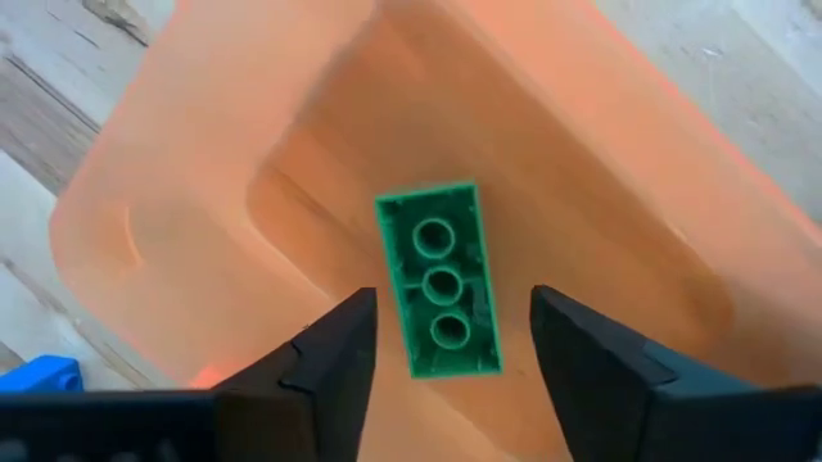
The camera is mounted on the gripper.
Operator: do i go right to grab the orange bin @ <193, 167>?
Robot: no
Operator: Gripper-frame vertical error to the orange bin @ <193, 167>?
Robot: A correction of 2.2 cm up.
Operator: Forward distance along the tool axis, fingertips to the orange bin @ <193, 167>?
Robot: Estimated 6.6 cm.
